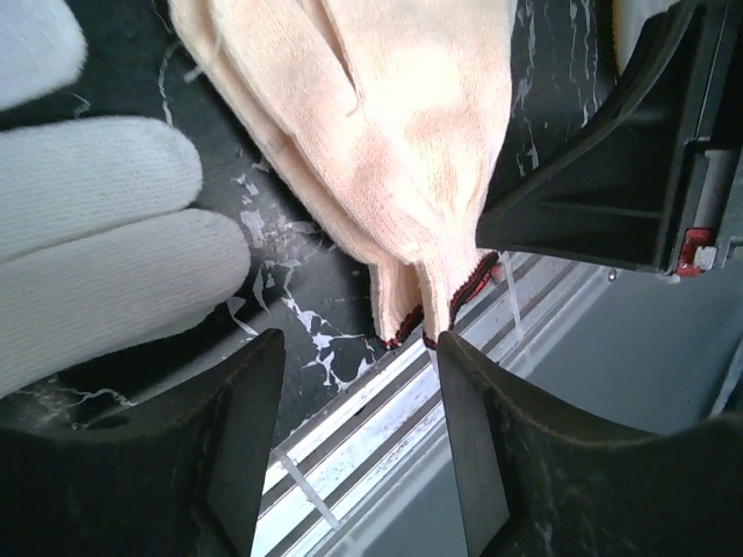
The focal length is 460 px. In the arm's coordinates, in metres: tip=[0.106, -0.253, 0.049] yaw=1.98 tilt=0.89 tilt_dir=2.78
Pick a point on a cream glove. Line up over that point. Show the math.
Cream glove: pixel (398, 122)
Where the gripper would land: (295, 308)
Offset right in the picture ≈ 0.033 m
Offset up in the picture ≈ 0.069 m
Picture right, in the arm's axes = (cos(yaw), sin(yaw)) = (cos(1.98), sin(1.98)) = (-0.398, 0.917)
Picture up, in the arm's axes = (-sin(yaw), cos(yaw)) = (-0.917, -0.398)
Move = offset right × picture right + offset up × picture up = 0.033 × (-0.398, 0.917) + 0.069 × (-0.917, -0.398) = (-0.076, 0.003) m
New position = tip + move = (0.106, -0.253) + (-0.076, 0.003) = (0.030, -0.250) m
Distance to move = √((-0.076)² + 0.003²) = 0.076 m
Lined up before the move (within 0.02 m)? 0.076 ≥ 0.02, so no
